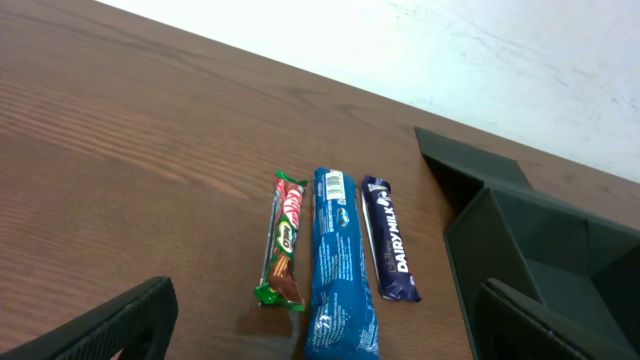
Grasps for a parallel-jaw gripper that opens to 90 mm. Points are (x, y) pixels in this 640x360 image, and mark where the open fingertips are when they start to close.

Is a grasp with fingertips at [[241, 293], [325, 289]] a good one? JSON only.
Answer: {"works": false, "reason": "off_balance"}

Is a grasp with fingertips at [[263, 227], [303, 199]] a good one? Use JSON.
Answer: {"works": false, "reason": "finger_hits_object"}

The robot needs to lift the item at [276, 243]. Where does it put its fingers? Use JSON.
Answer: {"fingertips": [[260, 232], [305, 241]]}

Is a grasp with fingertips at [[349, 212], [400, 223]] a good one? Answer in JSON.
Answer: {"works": true}

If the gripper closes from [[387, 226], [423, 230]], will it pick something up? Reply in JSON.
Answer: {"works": false, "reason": "finger_hits_object"}

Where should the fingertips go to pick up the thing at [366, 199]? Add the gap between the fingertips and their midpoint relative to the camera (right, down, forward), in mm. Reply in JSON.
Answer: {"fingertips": [[351, 241], [411, 251]], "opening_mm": 64, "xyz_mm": [58, 65, 317]}

